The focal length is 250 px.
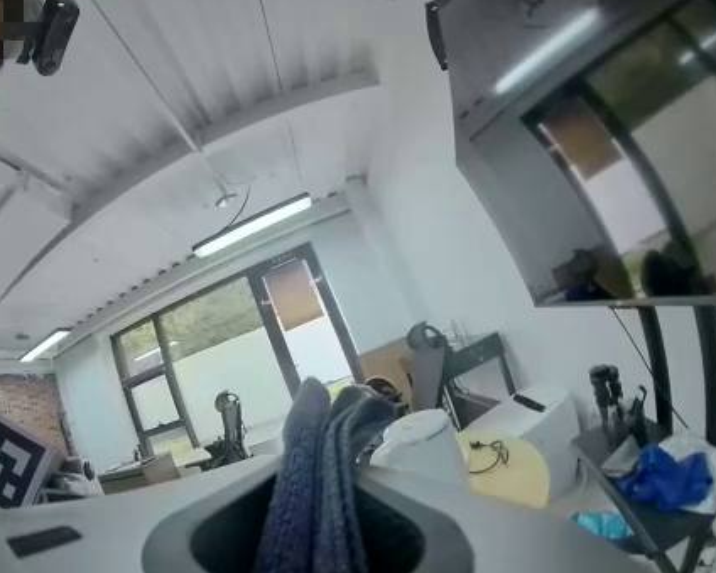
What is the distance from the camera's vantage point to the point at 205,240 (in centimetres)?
200.3

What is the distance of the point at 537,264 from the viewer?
0.80m

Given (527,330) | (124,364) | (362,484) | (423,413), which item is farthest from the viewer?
(124,364)

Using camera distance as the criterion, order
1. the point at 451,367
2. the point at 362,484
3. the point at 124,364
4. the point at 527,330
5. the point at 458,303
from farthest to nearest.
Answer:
the point at 124,364
the point at 458,303
the point at 451,367
the point at 527,330
the point at 362,484

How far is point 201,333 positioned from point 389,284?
2506 mm

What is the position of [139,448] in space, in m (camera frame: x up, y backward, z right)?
(-1.730, -1.767, -2.347)

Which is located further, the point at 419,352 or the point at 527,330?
the point at 419,352

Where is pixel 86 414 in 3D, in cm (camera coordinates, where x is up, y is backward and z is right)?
(-177.5, -211.1, -393.0)

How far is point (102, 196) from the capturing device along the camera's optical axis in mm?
1284

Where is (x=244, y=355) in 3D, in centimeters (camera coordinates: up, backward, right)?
(-87.1, -293.2, -144.8)

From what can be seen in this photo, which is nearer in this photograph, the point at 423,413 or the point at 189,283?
the point at 423,413

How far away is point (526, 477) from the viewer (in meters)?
0.43

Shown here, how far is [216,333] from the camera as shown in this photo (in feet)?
9.73

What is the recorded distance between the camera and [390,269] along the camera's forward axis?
272.7cm

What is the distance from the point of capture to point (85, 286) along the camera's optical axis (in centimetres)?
197.3

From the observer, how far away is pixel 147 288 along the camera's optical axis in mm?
2642

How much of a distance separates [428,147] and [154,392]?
4.19 meters

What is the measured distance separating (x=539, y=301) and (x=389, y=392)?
2.927 feet

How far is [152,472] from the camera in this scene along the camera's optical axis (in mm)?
1458

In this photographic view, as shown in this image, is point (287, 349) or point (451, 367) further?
point (287, 349)

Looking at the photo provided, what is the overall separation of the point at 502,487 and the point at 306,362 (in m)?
2.78

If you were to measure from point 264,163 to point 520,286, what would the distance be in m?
2.18

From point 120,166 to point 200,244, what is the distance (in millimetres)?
917
